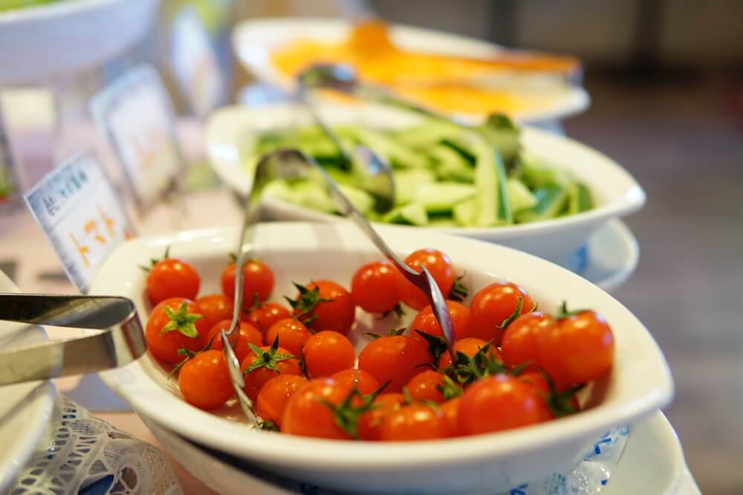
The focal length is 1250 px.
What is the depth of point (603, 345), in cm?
44.2
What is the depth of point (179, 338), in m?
0.496
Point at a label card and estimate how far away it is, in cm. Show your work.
Pixel: (140, 132)
Edge pixels: (125, 74), (157, 199)
Apparent span = sqrt((157 - 125)^2 + (199 - 74)^2) = 129 px
Physical span ≈ 7.3 cm
Depth = focal length * physical span / apparent span = 1250 * 7.3 / 129 = 70.7 cm
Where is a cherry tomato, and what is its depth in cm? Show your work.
Pixel: (498, 405)
Edge pixels: (459, 412), (541, 398)
Apparent span = sqrt((541 - 459)^2 + (412 - 398)^2) = 83 px
Physical span ≈ 2.8 cm
Depth = focal length * physical span / apparent span = 1250 * 2.8 / 83 = 42.2 cm
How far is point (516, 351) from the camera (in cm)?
45.7
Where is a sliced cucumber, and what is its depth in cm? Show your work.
Pixel: (442, 195)
Edge pixels: (413, 199), (474, 191)
Apparent span = sqrt((474 - 413)^2 + (199 - 191)^2) = 62 px
Physical span ≈ 3.1 cm
Depth = focal length * physical span / apparent span = 1250 * 3.1 / 62 = 62.5 cm
